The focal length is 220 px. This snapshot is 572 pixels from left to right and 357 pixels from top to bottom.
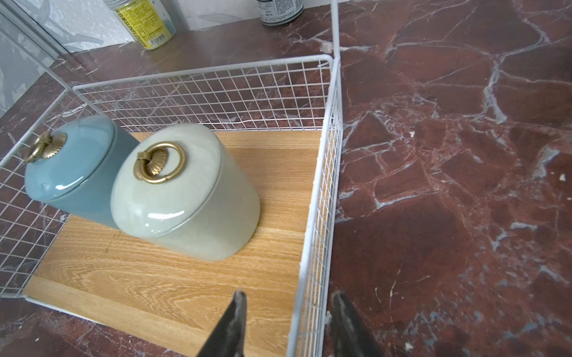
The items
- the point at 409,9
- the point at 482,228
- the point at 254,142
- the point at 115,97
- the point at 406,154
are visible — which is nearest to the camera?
the point at 482,228

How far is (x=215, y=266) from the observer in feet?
0.651

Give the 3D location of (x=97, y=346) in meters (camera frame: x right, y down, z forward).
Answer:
(-0.161, 0.135, 0.194)

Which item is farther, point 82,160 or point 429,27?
point 429,27

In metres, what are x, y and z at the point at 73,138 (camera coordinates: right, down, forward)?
(-0.159, -0.028, 0.167)

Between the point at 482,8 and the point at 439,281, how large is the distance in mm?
303

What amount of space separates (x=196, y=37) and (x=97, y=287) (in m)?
0.392

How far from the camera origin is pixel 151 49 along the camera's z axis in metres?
0.431

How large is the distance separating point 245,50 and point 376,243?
1.053ft

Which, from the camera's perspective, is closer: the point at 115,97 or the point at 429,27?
the point at 429,27

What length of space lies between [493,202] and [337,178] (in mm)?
115

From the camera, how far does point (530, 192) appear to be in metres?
0.161

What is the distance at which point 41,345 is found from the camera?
8.20 inches

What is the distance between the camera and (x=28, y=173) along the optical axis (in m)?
0.169

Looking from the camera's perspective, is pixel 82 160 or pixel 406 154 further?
pixel 406 154

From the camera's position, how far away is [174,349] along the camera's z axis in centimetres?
17.6

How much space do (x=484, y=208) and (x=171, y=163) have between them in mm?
220

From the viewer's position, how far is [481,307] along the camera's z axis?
141mm

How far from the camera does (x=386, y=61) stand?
0.848ft

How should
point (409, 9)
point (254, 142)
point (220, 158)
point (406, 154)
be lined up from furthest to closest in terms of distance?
point (409, 9), point (254, 142), point (406, 154), point (220, 158)

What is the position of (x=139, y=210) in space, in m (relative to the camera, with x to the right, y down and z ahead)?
(-0.084, 0.017, 0.128)

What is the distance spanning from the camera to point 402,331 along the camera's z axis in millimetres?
146

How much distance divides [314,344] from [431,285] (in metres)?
0.087
